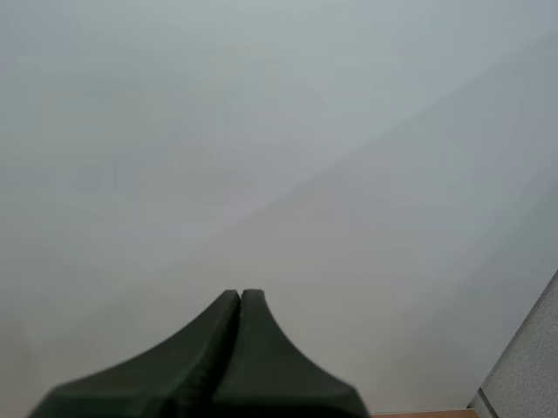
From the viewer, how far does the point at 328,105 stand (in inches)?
10.37

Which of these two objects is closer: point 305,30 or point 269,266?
point 305,30

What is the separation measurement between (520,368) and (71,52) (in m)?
0.609

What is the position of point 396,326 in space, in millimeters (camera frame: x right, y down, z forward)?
(142, 141, 417)

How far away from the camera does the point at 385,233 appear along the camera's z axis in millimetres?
337

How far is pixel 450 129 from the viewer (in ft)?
0.924

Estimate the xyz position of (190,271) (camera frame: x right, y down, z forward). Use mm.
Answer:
(-92, 60, 342)

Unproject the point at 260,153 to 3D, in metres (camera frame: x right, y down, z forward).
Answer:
(-0.017, -0.049, 0.280)

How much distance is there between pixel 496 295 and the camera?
0.403 meters

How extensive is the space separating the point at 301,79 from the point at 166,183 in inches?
5.52

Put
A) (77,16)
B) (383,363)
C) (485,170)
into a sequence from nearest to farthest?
1. (77,16)
2. (485,170)
3. (383,363)

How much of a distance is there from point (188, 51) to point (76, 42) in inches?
2.93

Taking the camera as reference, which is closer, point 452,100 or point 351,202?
point 452,100

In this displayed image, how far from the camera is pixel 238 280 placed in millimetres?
354

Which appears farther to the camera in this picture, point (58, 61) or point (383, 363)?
point (383, 363)

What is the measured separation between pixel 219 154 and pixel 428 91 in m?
0.173

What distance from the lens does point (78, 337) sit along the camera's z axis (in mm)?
380

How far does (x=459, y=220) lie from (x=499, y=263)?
89 mm

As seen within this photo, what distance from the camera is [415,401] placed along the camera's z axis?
20.38 inches

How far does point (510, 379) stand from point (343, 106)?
465 millimetres

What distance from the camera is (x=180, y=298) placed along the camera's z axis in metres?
0.361

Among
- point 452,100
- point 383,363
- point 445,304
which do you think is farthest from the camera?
point 383,363

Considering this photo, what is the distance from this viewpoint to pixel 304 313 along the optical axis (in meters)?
0.390
